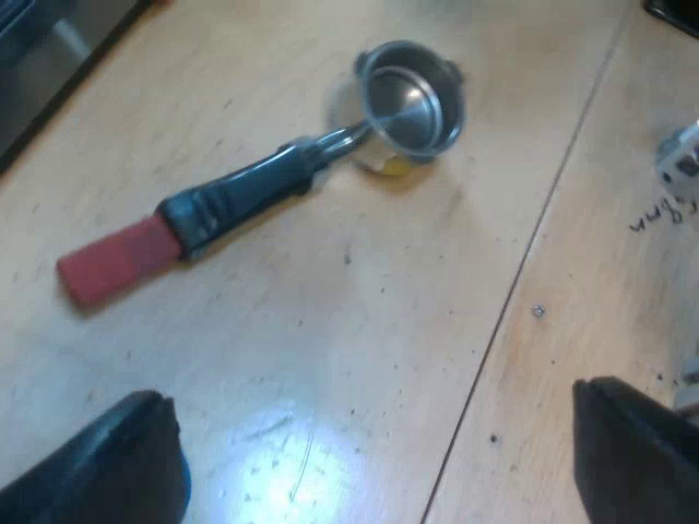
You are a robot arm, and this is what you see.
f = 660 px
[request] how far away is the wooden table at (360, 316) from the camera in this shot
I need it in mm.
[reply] 313 millimetres or so.
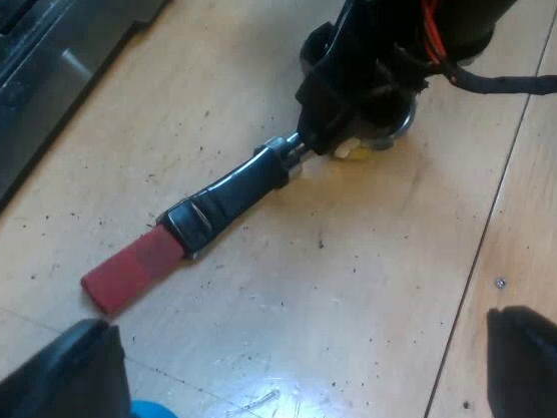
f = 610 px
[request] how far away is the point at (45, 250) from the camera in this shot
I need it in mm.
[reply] 311 millimetres or so.
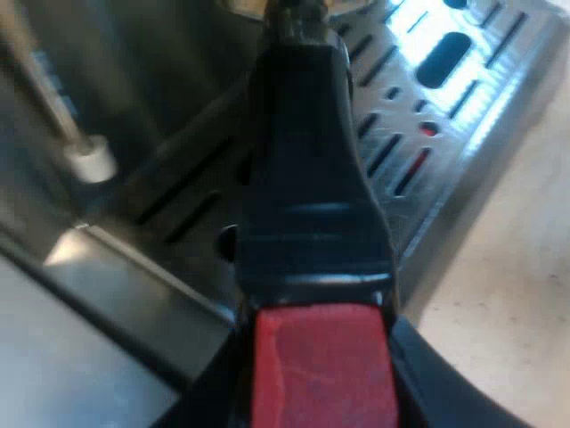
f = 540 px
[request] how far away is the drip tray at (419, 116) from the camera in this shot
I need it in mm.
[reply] 279 millimetres or so.
